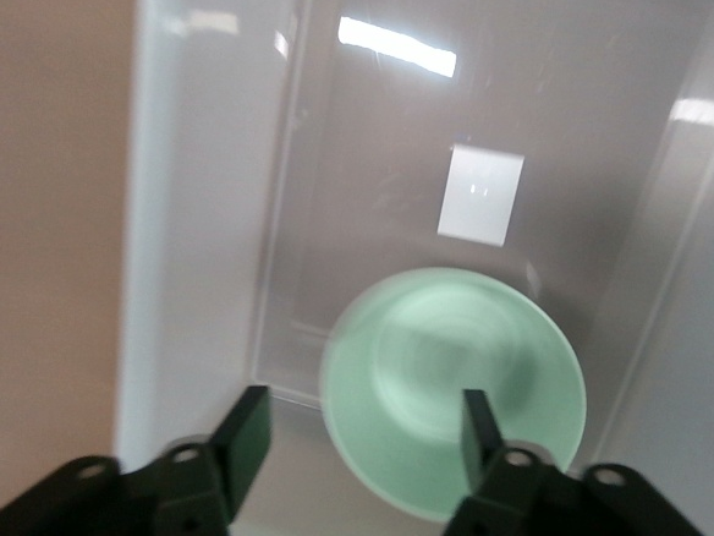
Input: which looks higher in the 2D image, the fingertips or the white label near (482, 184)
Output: The white label near (482, 184)
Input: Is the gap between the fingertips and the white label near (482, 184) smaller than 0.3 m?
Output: Yes
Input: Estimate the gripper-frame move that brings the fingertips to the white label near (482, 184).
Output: Right 0.054 m, up 0.087 m and forward 0.084 m
